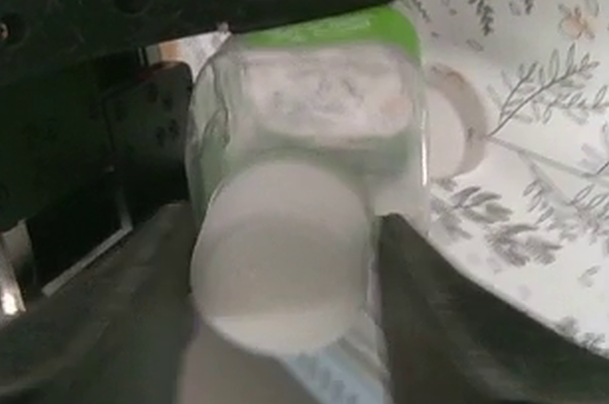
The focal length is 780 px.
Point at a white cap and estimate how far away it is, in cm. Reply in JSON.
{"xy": [280, 264], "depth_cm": 13.7}
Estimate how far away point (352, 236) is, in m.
0.138
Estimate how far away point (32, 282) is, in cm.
21.3
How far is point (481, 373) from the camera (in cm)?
7.2
